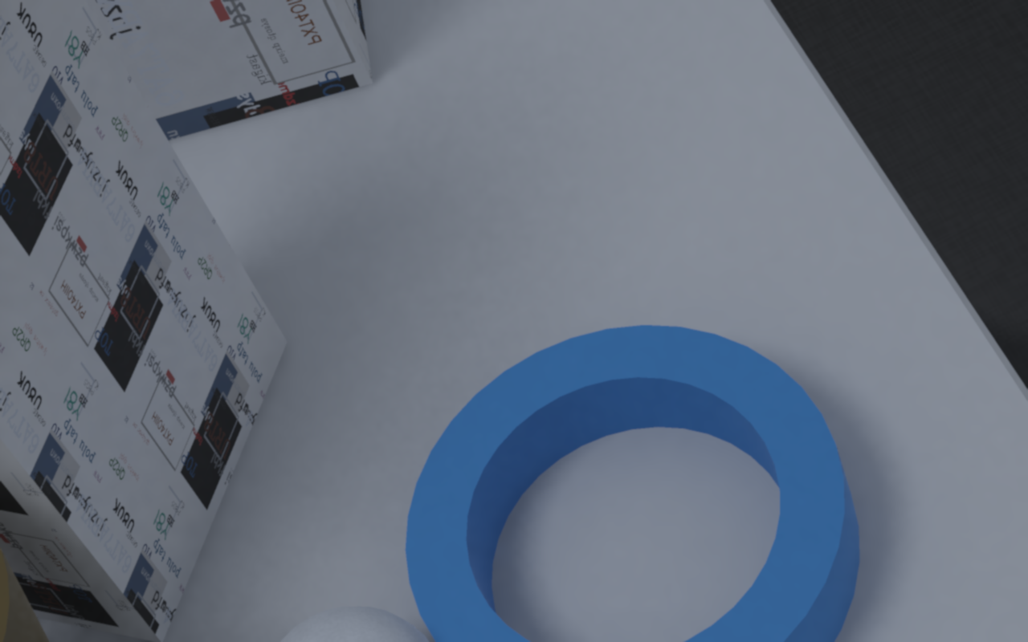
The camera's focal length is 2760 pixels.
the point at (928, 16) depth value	1.643 m.
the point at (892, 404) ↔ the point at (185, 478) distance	0.177 m.
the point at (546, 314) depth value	0.719 m.
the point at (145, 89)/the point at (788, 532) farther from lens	The point at (145, 89).
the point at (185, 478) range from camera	0.692 m.
